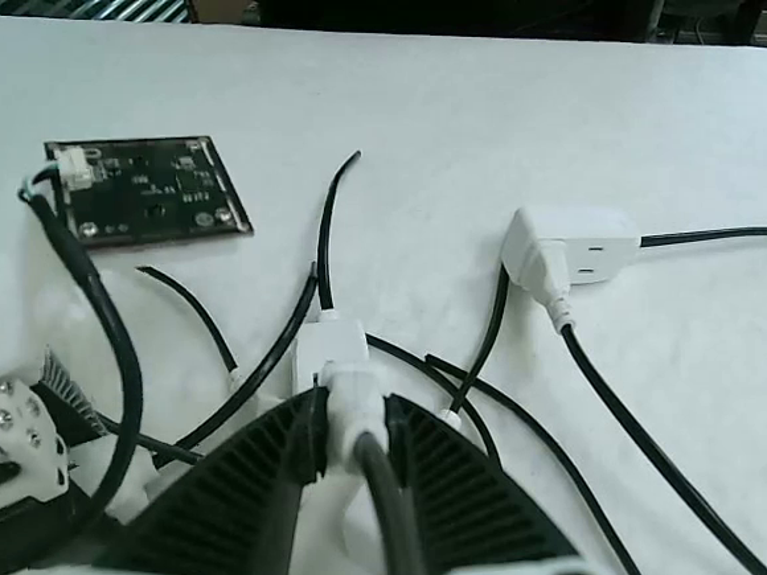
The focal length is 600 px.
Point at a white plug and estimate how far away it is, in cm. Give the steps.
Position in the image: (558, 247)
Edges: (525, 289), (599, 207)
Size in the image = √((599 - 525)² + (289 - 207)²) = 110 px
Physical size ≈ 4.6 cm
Depth = focal length × physical size / size in the image = 600 × 4.6 / 110 = 25.1 cm
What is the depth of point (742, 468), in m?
0.20
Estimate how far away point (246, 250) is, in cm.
30.5
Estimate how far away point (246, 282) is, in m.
0.29
